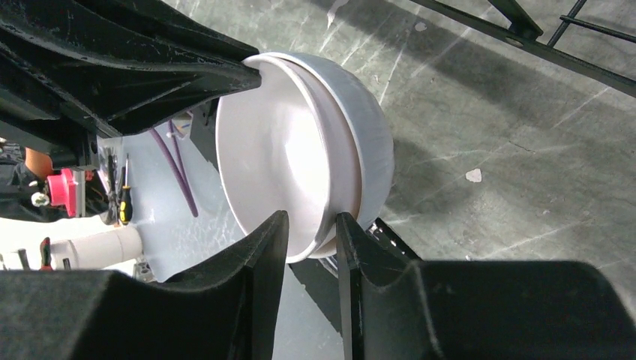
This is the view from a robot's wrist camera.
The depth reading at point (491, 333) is 3.0 cm.
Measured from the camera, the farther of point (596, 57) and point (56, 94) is point (596, 57).
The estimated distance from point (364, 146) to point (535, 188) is 11.0 cm.
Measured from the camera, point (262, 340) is 9.3 cm away.
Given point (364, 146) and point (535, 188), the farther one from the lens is point (535, 188).
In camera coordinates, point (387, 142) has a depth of 15.9 cm.
